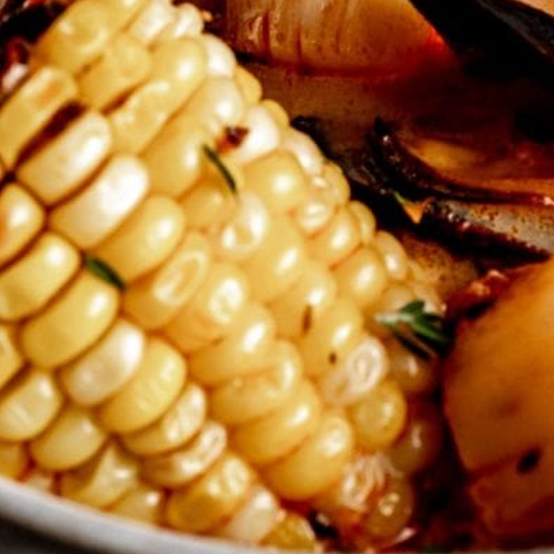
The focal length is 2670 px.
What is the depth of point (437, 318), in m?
0.29
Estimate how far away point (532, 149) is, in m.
0.33
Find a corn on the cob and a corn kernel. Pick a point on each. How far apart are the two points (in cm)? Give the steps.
Corn on the cob: pixel (123, 284), depth ≈ 27.3 cm
Corn kernel: pixel (71, 321), depth ≈ 26.9 cm
Offset in the image plane ≈ 0.6 cm
Depth offset = 27.3 - 26.9 = 0.4 cm
Straight-line distance = √(offset in the image plane² + depth offset²) = √(0.6² + 0.4²) = 0.7 cm
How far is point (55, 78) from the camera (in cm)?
27.4
